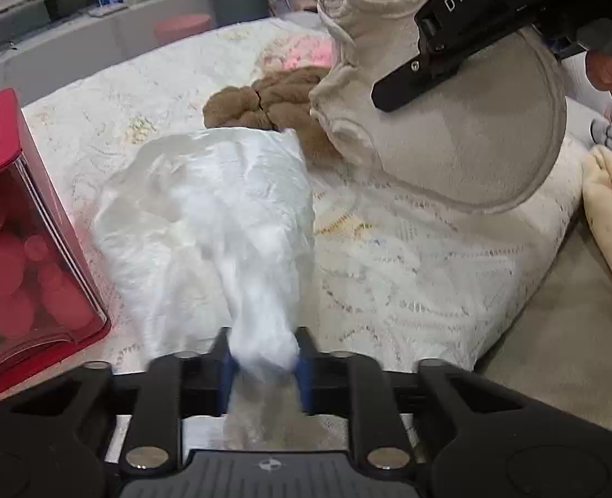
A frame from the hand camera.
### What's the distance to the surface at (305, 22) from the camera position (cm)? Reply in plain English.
The distance between the lens and the surface at (305, 22) is 61.1 cm.

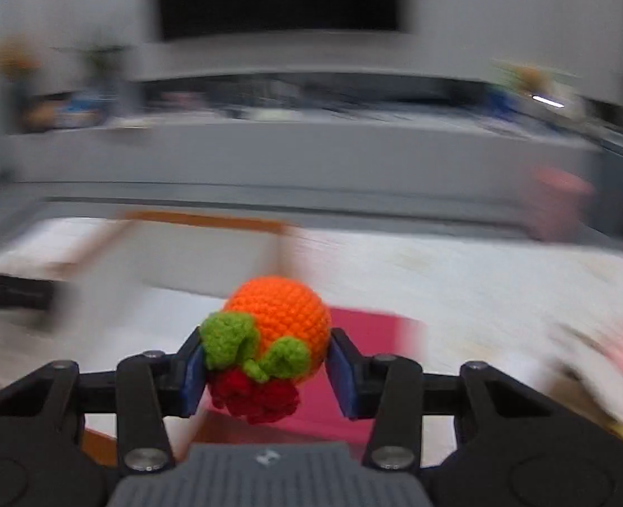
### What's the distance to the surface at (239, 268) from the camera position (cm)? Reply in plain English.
The distance between the lens and the surface at (239, 268) is 48.3 cm.

